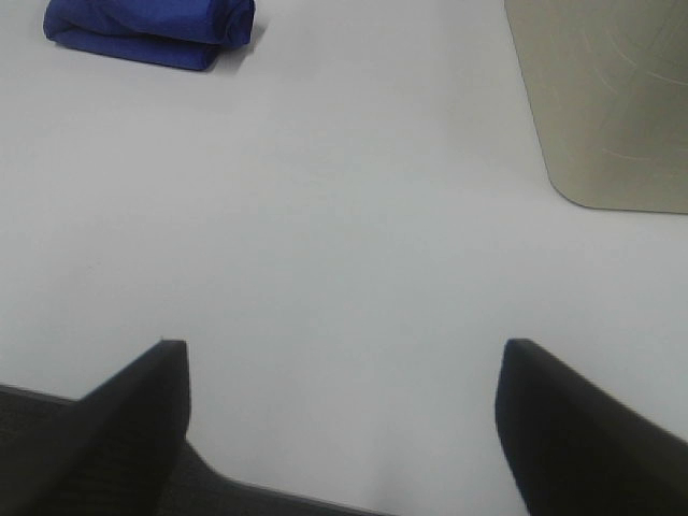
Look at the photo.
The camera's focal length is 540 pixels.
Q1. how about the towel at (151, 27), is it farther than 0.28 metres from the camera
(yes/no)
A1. yes

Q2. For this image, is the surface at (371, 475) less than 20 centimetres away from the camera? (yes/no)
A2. no

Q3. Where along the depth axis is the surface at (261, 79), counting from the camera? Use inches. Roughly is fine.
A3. Somewhere near 19 inches.

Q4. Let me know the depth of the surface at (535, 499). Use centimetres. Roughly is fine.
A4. The depth is 11 centimetres.

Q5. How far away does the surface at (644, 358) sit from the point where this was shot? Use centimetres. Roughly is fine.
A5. Looks like 33 centimetres.

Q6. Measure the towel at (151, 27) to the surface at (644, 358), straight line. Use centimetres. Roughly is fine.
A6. Close to 43 centimetres.

